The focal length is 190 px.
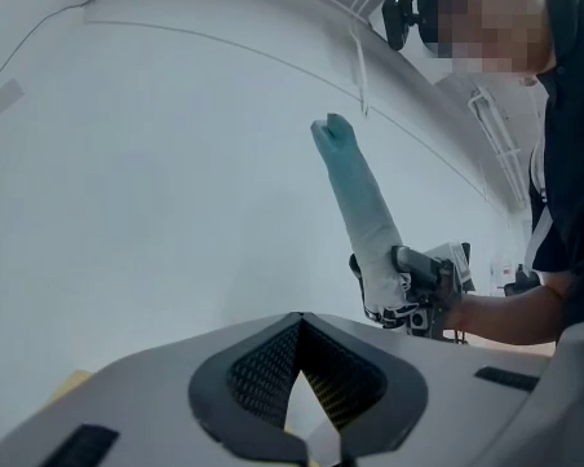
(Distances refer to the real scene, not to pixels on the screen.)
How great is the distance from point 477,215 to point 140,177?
283.9cm

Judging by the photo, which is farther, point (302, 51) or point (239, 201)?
point (302, 51)

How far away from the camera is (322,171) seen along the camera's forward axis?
31.75 inches

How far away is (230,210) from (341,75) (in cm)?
109.9

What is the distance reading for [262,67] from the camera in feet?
2.441

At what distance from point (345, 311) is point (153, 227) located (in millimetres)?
766

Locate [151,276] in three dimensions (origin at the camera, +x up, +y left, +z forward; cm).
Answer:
(-13.3, 41.3, 50.9)

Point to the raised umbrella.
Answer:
(355, 207)

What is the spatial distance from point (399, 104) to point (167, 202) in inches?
66.97

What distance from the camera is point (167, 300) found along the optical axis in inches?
20.49

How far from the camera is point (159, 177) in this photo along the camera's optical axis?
1.781 ft

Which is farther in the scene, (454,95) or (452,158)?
(454,95)

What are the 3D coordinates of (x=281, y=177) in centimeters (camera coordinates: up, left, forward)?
(21.1, 4.3, 72.0)

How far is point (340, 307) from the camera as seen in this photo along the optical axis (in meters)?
0.765

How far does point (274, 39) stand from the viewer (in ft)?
2.606

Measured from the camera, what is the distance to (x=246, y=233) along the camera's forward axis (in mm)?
643

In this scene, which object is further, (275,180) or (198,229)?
(275,180)

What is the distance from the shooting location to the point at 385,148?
1.035m
